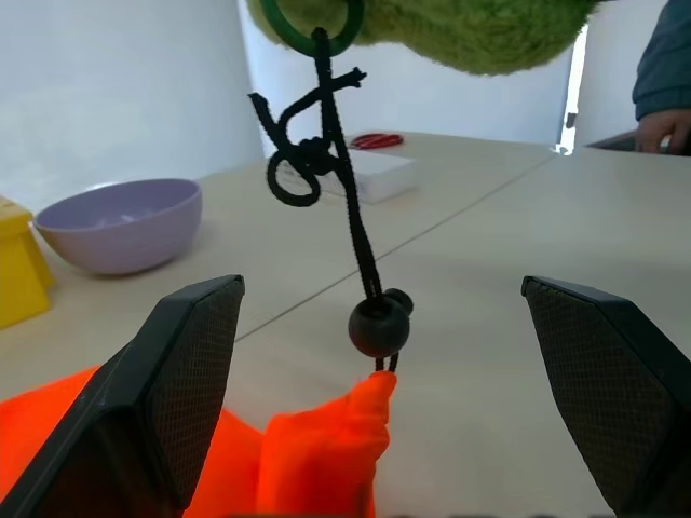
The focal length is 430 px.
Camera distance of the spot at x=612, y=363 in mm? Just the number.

70

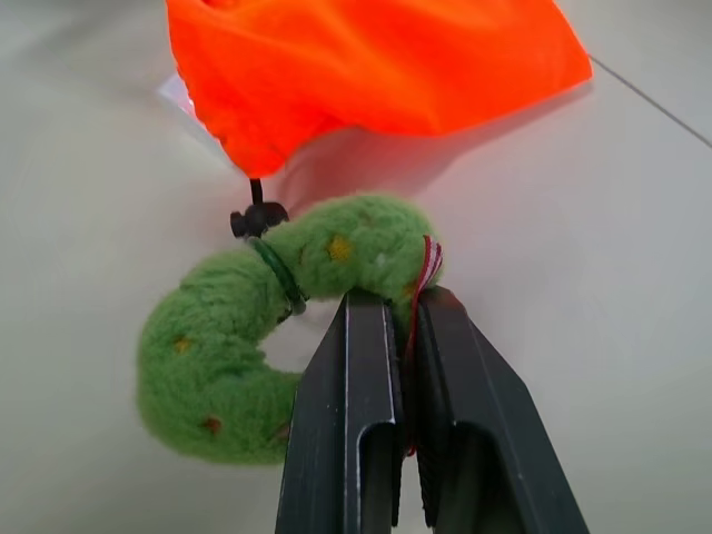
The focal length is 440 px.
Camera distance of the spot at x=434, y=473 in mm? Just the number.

66

